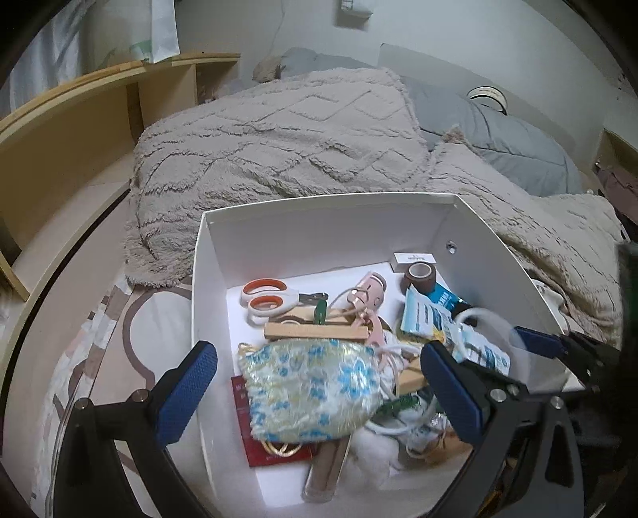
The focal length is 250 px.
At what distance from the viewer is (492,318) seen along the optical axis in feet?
0.80

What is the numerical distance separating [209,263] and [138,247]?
0.15 meters

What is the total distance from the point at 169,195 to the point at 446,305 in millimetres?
388

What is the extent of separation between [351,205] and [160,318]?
24.3 centimetres

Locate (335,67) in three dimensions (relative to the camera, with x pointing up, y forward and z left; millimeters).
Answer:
(522, 460, -48)

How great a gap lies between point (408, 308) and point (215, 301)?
197mm

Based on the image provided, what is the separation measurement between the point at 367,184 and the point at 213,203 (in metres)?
0.27

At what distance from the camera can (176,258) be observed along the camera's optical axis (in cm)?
27.4

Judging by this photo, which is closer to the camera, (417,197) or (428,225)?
(417,197)

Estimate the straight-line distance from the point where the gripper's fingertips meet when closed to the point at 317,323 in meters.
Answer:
0.11

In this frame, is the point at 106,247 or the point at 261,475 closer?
the point at 261,475

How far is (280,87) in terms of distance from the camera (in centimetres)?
41.4

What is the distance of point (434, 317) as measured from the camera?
0.818ft

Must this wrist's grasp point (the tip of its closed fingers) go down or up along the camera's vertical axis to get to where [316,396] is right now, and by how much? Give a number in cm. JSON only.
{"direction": "down", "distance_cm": 5.1}

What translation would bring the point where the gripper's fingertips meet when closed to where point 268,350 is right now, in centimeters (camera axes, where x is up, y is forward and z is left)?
(-3.0, 6.6, 4.0)

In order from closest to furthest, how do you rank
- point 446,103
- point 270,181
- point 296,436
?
point 296,436 → point 270,181 → point 446,103

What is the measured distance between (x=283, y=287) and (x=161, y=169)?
0.815 ft

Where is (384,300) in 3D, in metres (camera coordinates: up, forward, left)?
(-0.034, 0.296, -0.085)

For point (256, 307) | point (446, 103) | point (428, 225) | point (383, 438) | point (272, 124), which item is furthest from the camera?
point (446, 103)

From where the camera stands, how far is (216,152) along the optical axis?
0.30 meters

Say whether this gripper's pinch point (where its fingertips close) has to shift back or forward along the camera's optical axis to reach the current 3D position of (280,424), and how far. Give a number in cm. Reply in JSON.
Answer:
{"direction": "forward", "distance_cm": 2.0}

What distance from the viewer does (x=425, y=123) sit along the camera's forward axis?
53.3 centimetres

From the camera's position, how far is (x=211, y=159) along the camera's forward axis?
29.6 cm

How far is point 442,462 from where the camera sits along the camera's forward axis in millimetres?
139

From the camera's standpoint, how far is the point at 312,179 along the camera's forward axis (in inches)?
14.75

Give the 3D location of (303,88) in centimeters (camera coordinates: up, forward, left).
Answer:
(39.1, 41.1, 2.7)
